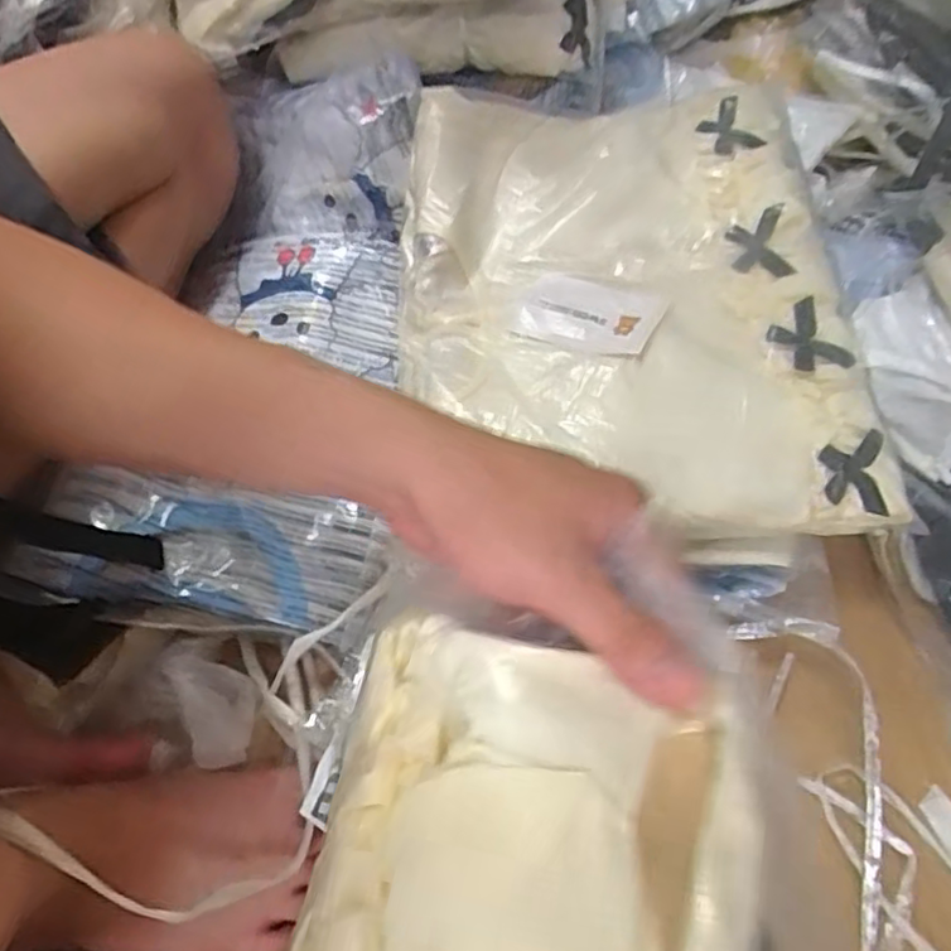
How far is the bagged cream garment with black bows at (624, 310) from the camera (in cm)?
46.6
